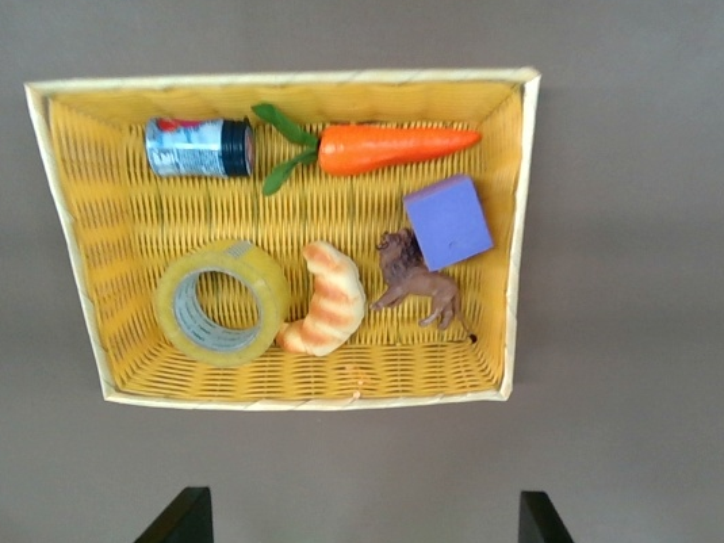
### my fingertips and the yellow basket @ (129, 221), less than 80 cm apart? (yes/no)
yes

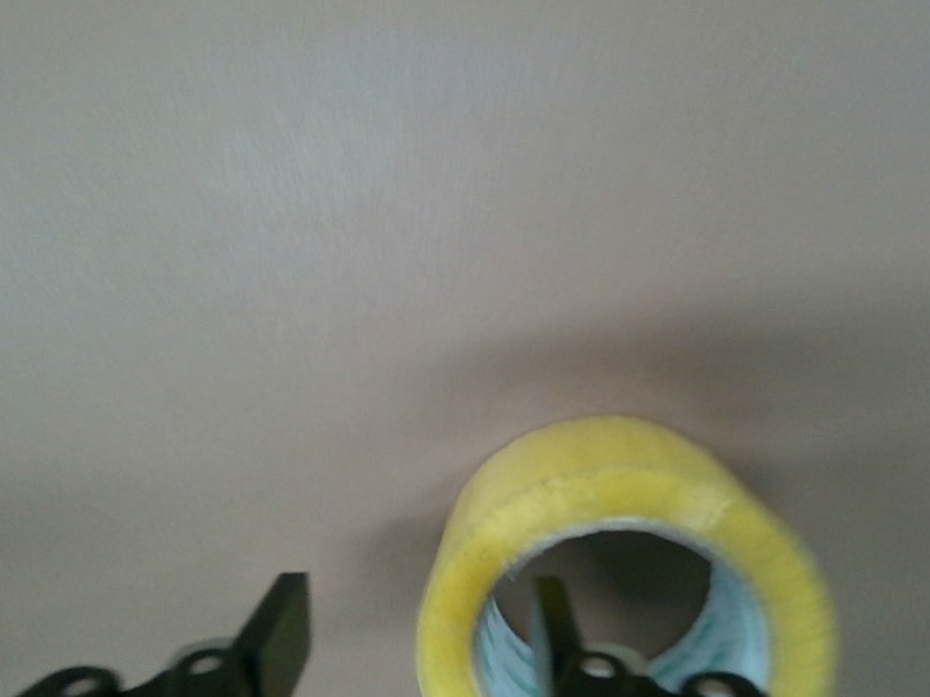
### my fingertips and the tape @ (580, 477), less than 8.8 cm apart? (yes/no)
yes

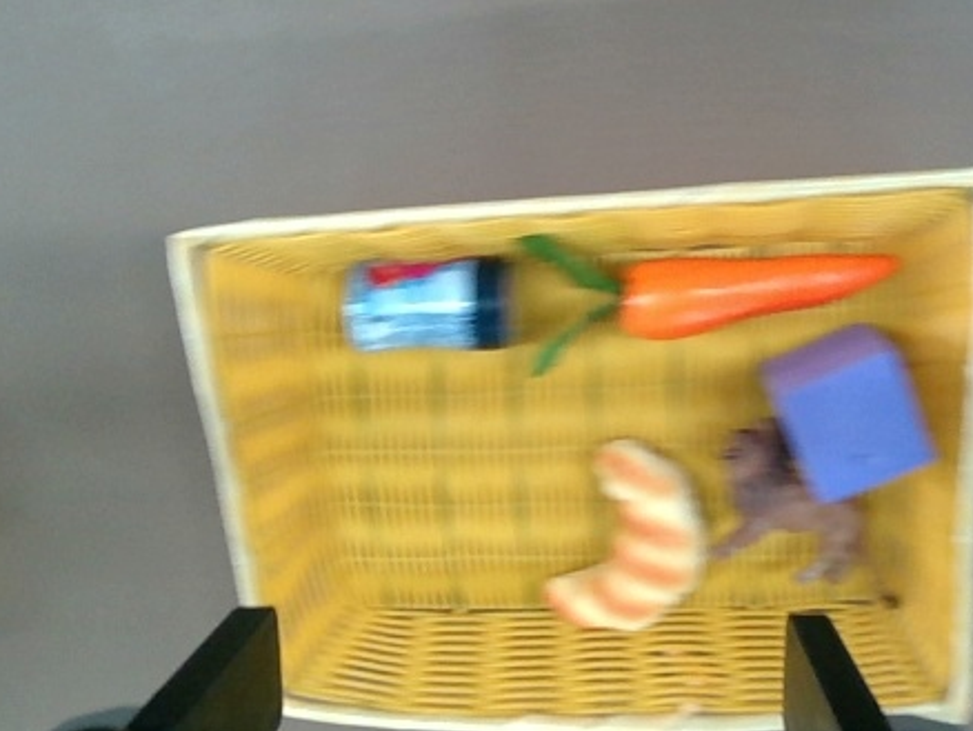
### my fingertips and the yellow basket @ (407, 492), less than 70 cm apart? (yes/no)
yes

